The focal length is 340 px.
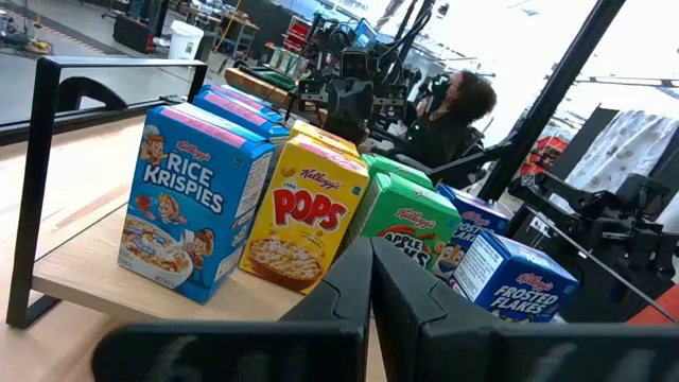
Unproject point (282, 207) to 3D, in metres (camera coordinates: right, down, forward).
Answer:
(-0.049, 0.011, 0.283)

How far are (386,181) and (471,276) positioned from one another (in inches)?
3.99

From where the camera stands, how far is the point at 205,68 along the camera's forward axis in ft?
1.162

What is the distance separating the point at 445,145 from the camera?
195.5 centimetres

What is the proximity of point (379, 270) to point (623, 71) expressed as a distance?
196.53 inches

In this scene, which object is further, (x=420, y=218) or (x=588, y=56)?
(x=588, y=56)

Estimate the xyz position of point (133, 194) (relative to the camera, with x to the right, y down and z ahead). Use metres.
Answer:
(-0.139, 0.000, 0.228)

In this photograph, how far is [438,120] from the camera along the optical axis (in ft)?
6.261

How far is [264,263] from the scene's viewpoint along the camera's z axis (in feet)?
0.975

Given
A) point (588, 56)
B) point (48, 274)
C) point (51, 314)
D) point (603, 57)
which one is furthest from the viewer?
point (603, 57)

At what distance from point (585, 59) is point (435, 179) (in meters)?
0.363

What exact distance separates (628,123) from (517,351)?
3.819 meters

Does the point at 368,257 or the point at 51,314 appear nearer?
the point at 368,257

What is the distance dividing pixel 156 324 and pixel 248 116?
25.7cm

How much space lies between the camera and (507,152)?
0.728 m

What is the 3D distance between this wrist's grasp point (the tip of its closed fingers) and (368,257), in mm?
22

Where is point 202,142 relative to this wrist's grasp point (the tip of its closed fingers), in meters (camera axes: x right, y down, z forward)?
(-0.096, -0.051, 0.101)

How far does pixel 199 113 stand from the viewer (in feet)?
0.751

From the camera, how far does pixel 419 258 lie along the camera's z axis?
0.290m

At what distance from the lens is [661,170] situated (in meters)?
2.486

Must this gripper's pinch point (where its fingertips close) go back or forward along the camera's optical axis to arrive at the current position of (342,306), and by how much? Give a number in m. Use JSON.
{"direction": "back", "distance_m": 0.047}

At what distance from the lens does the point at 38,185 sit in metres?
0.190

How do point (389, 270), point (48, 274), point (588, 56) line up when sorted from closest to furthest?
point (389, 270) < point (48, 274) < point (588, 56)

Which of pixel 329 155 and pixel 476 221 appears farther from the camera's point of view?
pixel 476 221

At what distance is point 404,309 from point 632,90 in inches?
189.51

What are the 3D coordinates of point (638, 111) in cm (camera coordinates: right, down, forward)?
(251.1, -69.6, 288.0)

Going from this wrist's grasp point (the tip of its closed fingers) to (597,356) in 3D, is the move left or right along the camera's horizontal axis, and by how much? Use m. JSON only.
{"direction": "right", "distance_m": 0.017}
